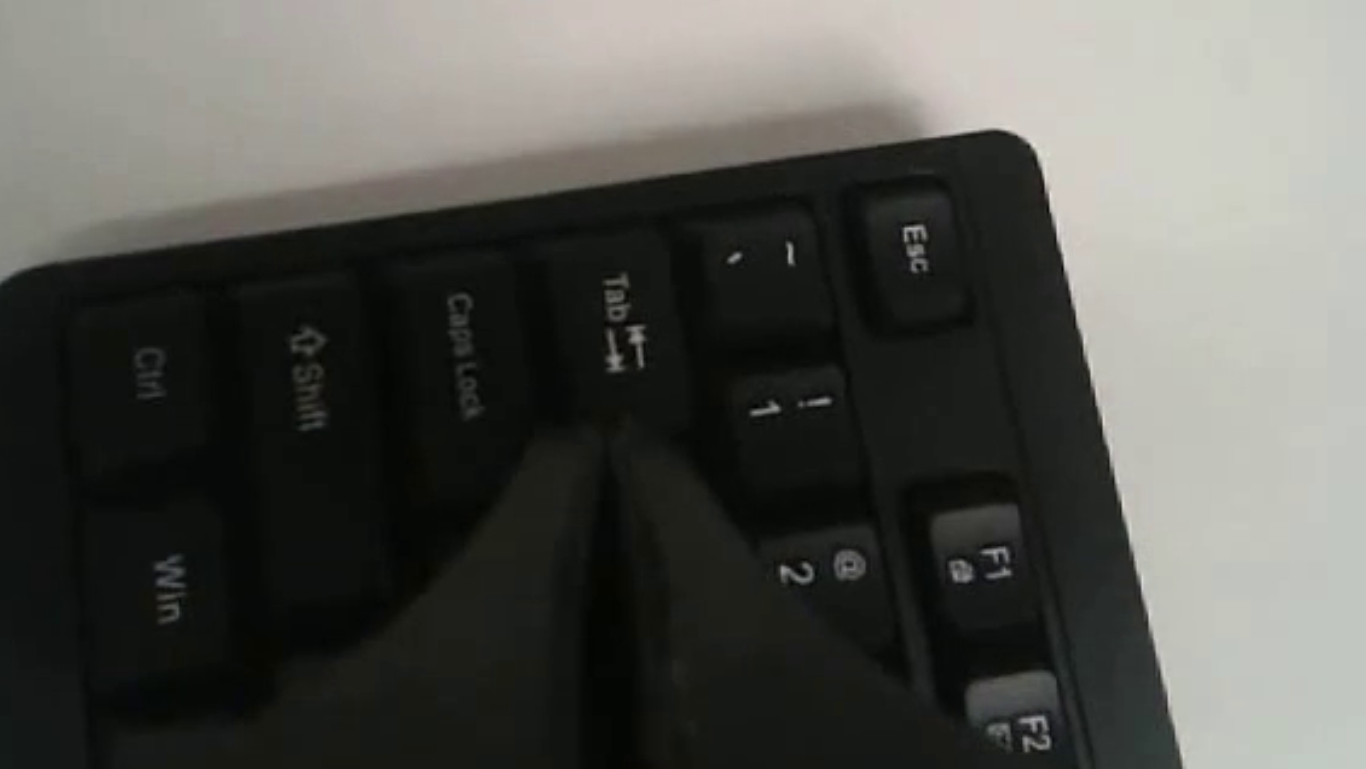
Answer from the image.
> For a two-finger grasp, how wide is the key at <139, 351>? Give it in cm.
About 1.6 cm.
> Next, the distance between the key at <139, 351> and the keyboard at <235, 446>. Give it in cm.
~1.7 cm
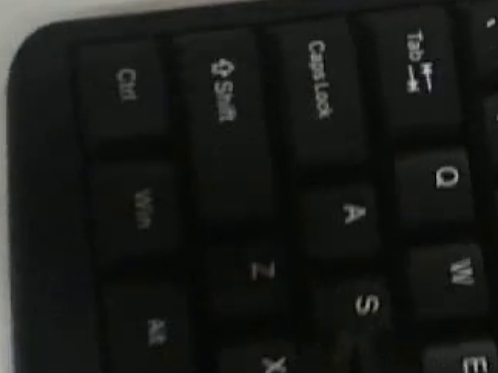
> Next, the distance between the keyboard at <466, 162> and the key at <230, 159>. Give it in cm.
~4.6 cm
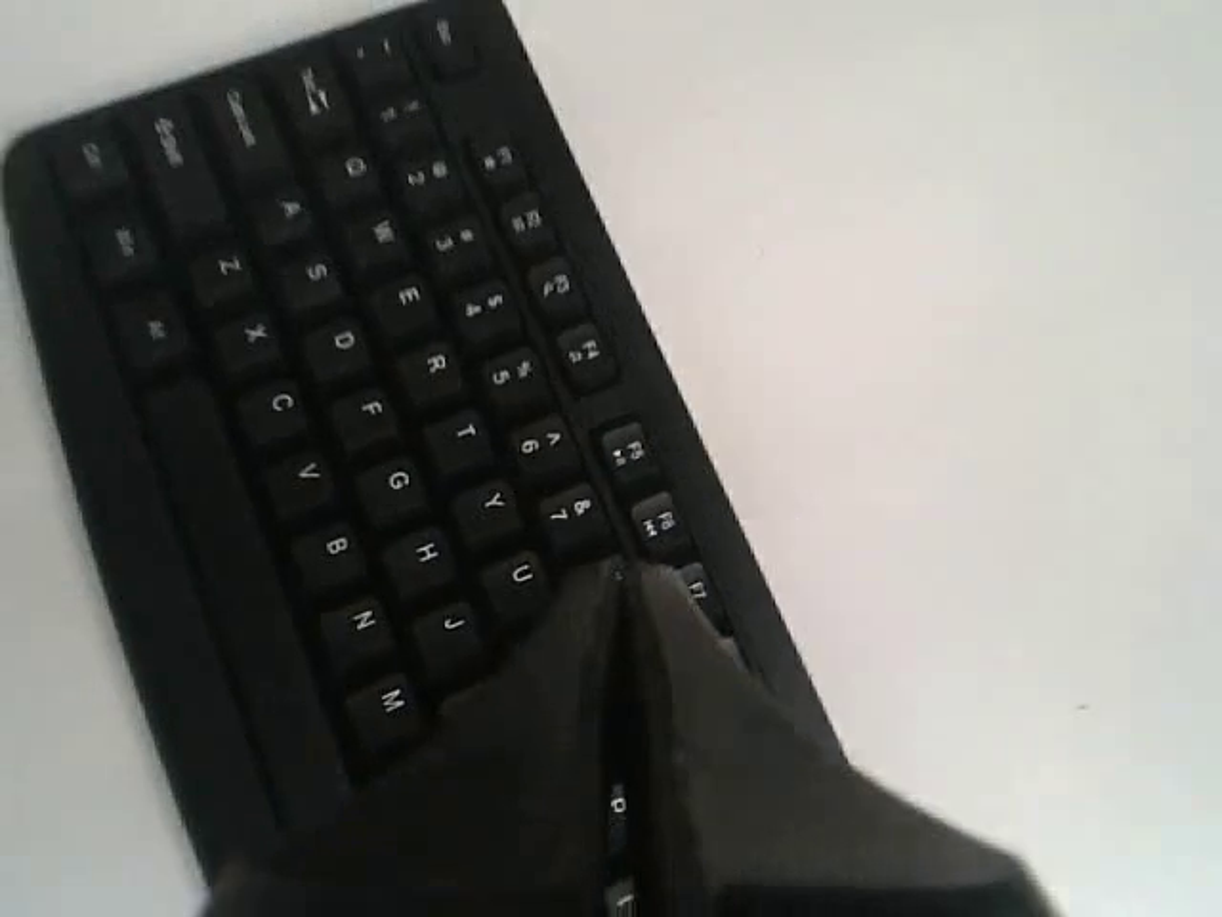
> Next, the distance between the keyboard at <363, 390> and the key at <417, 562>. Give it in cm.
~4.4 cm
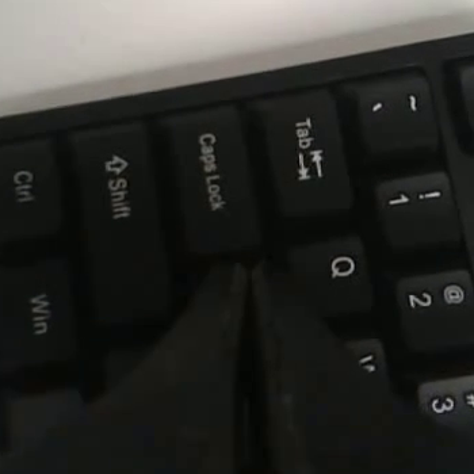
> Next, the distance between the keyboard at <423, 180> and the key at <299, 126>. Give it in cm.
~2.6 cm
